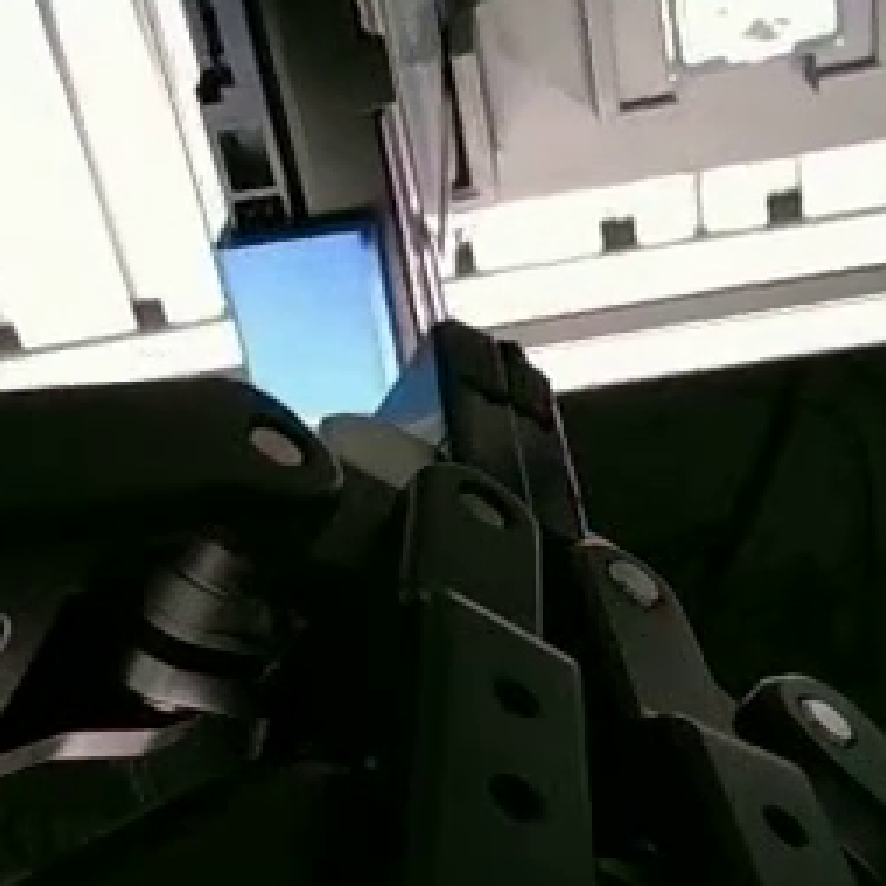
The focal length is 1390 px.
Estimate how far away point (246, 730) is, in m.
0.113
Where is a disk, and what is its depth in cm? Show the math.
Location: (302, 323)
Edges: (239, 328), (388, 307)
Apparent size = √((388 − 239)² + (328 − 307)²) = 150 px
Actual size ≈ 2.0 cm
Distance from the camera = focal length × actual size / apparent size = 1390 × 2.0 / 150 = 18.5 cm
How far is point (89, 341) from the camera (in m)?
0.362
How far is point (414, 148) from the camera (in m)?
0.185
